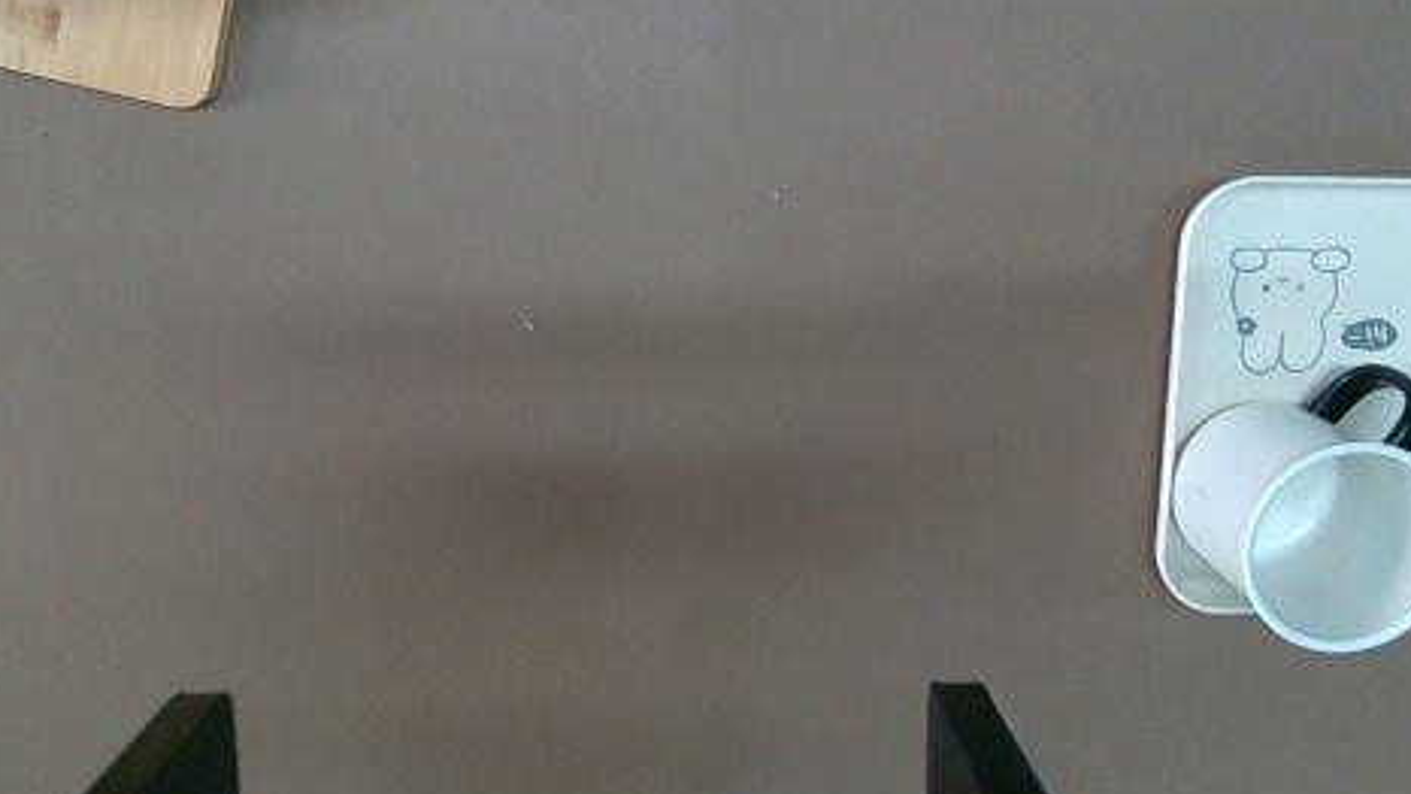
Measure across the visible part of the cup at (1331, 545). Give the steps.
True size ≈ 11.1 cm
Endpoints: (1288, 405), (1364, 648)
Size in pixels = √((1364 - 1288)² + (648 - 405)²) = 255 px
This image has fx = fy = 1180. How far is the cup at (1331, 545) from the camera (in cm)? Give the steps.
Depth = focal length · true size / size in pixels = 1180 · 11.1 / 255 = 51.4 cm
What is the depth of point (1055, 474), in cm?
58.2
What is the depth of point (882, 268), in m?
0.563
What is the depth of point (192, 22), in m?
0.525
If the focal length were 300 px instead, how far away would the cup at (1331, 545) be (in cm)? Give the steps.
Depth = focal length · true size / size in pixels = 300 · 11.1 / 255 = 13.1 cm
